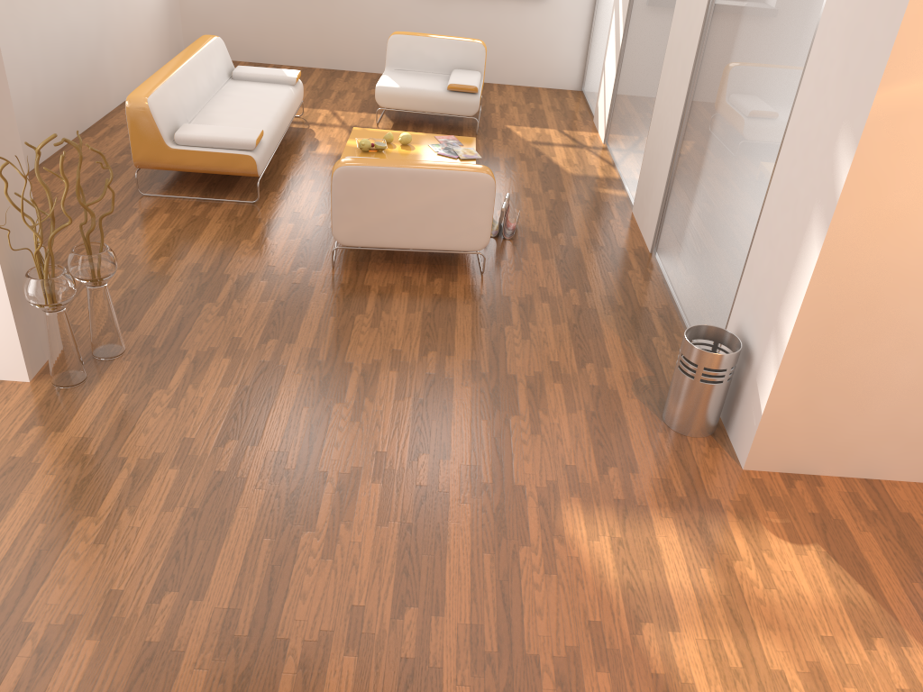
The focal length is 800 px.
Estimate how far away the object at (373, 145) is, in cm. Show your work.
Opposite edges: (357, 145), (387, 144)
Physical span ≈ 23.0 cm
Span in the image = √((387 − 357)² + (145 − 144)²) = 30 px
Depth = focal length × physical span / span in the image = 800 × 23.0 / 30 = 613.3 cm
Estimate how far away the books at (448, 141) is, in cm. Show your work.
Opposite edges: (434, 136), (463, 145)
Physical span ≈ 24.2 cm
Span in the image = √((463 − 434)² + (145 − 136)²) = 30 px
Depth = focal length × physical span / span in the image = 800 × 24.2 / 30 = 645.3 cm
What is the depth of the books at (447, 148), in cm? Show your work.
Opposite edges: (428, 144), (462, 147)
Physical span ≈ 26.4 cm
Span in the image = √((462 − 428)² + (147 − 144)²) = 34 px
Depth = focal length × physical span / span in the image = 800 × 26.4 / 34 = 621.2 cm
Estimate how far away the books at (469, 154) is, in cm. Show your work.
Opposite edges: (453, 149), (481, 158)
Physical span ≈ 22.6 cm
Span in the image = √((481 − 453)² + (158 − 149)²) = 29 px
Depth = focal length × physical span / span in the image = 800 × 22.6 / 29 = 623.4 cm
